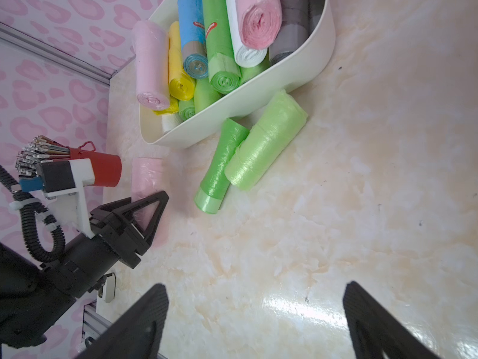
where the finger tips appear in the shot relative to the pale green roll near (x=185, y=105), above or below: Below.
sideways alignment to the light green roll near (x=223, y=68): 1.6 inches left.
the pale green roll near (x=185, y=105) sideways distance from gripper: 4.9 inches left.
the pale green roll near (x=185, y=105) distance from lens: 14.6 inches.
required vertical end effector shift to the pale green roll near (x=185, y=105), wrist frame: 1.5 inches up.
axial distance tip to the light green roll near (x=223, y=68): 9.5 inches.
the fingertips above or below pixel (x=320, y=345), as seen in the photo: Above.
